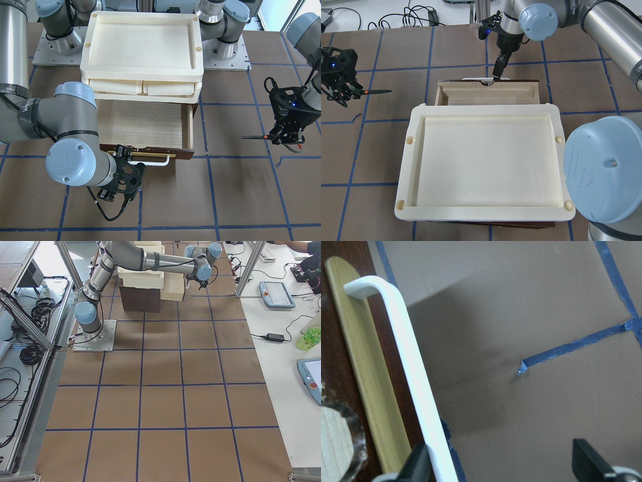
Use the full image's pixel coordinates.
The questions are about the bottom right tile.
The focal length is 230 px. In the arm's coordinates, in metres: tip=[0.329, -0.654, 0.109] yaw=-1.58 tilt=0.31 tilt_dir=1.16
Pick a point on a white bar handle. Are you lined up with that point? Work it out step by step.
White bar handle: pixel (407, 367)
Going straight down, the gripper lands at: (520, 415)
Error right in the image ~ -0.050 m
Error up in the image ~ 0.056 m
Image right, in the arm's axes = (cos(yaw), sin(yaw)) = (cos(-1.58), sin(-1.58)) = (-0.009, -1.000)
Image up, in the arm's axes = (-sin(yaw), cos(yaw)) = (1.000, -0.009)
Move = error right * image right + error up * image up = -0.050 * (-0.009, -1.000) + 0.056 * (1.000, -0.009) = (0.056, 0.049) m
New position = tip + move = (0.329, -0.654) + (0.056, 0.049) = (0.385, -0.605) m
Distance to move = sqrt(0.056**2 + 0.049**2) = 0.074 m
Lined up (within 0.02 m)? 0.074 >= 0.02, so no
